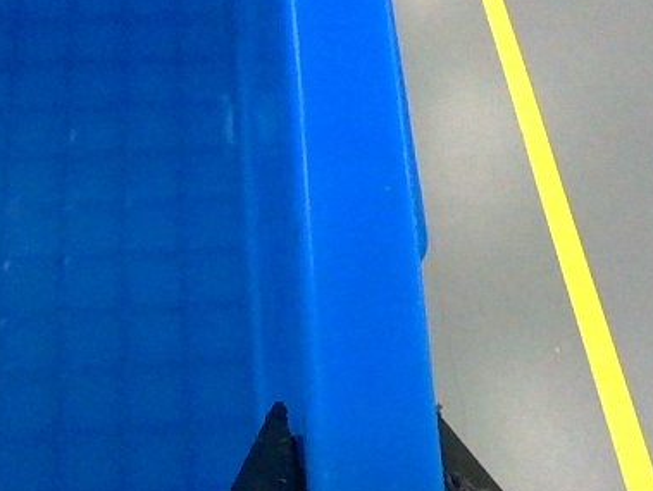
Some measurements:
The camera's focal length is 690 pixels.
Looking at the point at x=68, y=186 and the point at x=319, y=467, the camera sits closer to the point at x=319, y=467.
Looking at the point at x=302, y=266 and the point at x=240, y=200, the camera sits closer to the point at x=302, y=266.
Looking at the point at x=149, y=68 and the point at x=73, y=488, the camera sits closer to the point at x=73, y=488.
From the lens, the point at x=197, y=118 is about 0.269 m away.
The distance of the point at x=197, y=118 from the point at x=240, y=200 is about 0.040 m.
